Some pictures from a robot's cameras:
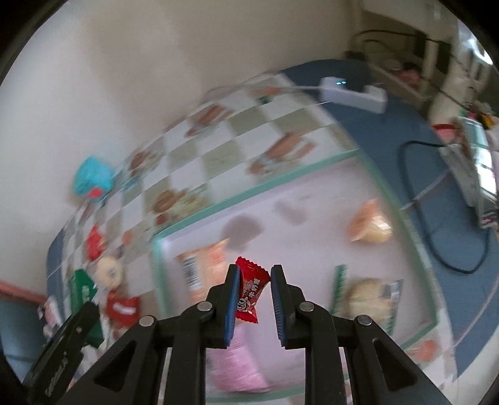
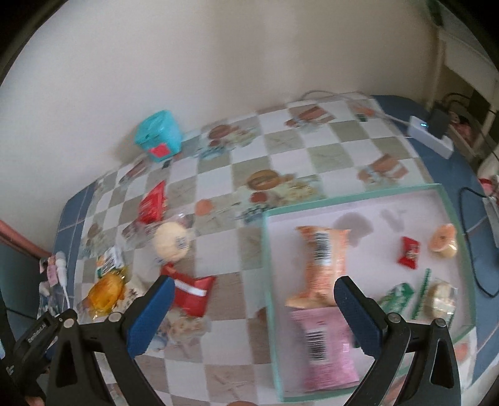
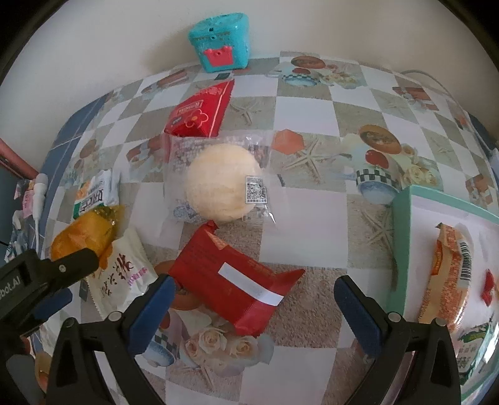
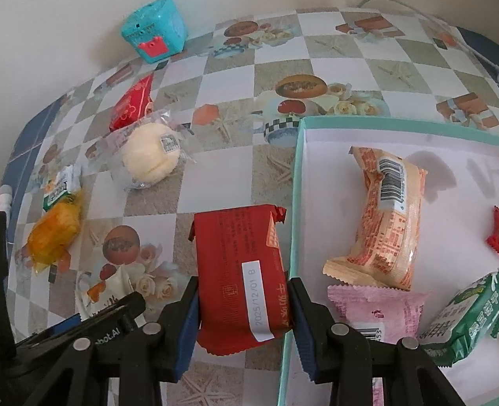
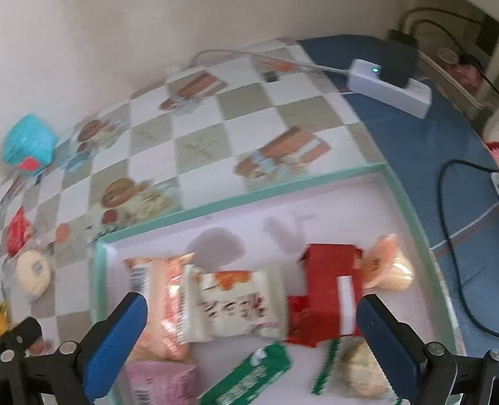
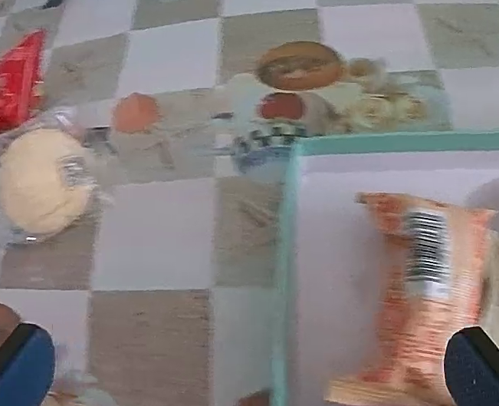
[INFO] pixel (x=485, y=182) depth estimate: 0.226 metres.
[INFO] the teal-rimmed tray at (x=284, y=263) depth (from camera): 0.201 metres.
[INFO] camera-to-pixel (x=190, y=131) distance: 0.272 metres.
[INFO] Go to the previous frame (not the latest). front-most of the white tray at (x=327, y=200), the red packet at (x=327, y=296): The red packet.
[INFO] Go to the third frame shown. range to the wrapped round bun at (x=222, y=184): 0.120 metres.
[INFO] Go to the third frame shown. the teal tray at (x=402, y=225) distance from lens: 0.111 metres.
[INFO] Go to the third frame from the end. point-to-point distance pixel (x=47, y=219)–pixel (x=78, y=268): 0.067 metres.
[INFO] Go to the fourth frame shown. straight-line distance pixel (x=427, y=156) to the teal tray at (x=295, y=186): 0.129 metres.
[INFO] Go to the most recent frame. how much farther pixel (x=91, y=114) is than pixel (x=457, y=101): 0.039 metres.
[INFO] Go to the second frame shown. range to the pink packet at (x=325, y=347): 0.146 metres.
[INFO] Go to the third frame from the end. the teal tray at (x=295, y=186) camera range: 0.159 metres.
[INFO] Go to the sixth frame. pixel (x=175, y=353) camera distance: 0.219 metres.
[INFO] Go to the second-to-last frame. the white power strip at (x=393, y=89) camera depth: 0.263 metres.
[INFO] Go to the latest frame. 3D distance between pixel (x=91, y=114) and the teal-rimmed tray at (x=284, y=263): 0.169 metres.
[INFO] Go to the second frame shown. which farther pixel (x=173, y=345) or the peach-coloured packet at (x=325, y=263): Pixel (x=173, y=345).
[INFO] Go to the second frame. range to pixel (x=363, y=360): 0.154 metres.
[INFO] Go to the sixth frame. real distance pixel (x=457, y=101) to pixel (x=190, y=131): 0.158 metres.
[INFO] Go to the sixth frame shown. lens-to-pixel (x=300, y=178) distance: 0.239 metres.
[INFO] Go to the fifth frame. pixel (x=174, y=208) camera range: 0.257 metres.
